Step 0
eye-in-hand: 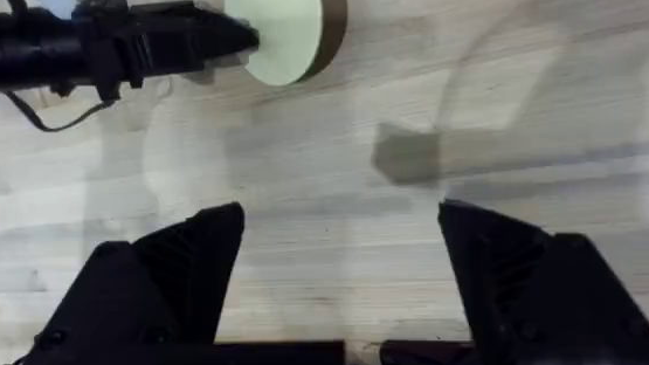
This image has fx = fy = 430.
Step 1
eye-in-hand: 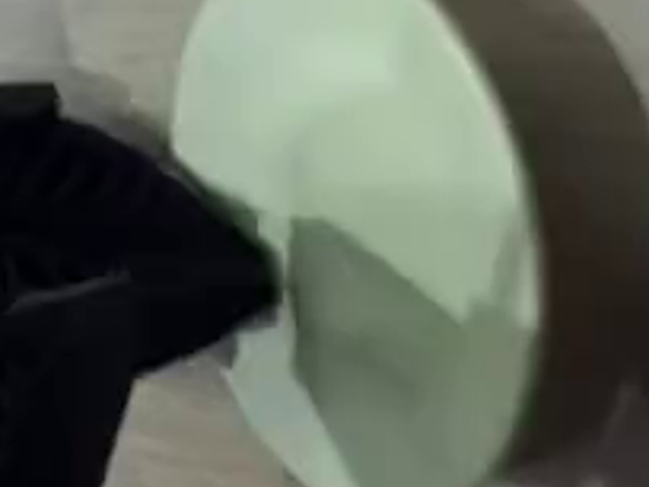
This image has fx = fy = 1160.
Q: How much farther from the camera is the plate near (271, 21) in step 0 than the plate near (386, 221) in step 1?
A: 15.8 cm
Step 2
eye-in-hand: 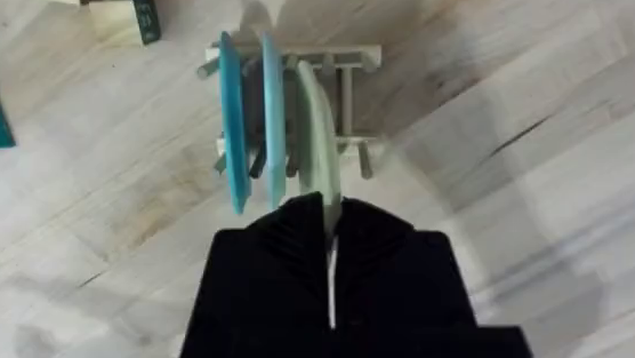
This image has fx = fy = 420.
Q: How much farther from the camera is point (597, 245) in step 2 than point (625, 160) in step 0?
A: 6.5 cm
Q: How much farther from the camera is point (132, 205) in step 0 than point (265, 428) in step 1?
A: 22.9 cm
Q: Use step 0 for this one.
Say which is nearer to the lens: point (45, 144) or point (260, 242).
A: point (260, 242)
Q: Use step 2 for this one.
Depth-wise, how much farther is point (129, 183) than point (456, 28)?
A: around 5.8 cm
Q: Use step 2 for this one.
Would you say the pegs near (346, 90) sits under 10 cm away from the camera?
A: no
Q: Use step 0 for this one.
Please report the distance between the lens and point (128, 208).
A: around 49.7 cm
